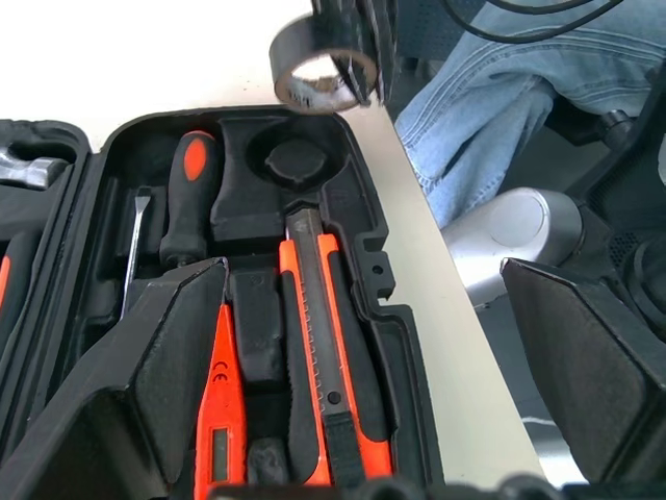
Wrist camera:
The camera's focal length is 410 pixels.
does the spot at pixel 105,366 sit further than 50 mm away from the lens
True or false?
true
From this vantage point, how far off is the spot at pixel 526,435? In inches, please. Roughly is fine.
It's roughly 7 in from the lens.
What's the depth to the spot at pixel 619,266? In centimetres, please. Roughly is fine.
Roughly 31 cm.
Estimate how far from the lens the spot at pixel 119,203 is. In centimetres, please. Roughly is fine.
I'd say 21 cm.
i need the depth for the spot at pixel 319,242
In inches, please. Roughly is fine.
Looks like 8 in.
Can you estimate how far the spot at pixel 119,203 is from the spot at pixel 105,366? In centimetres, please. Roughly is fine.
Best guess: 17 cm.
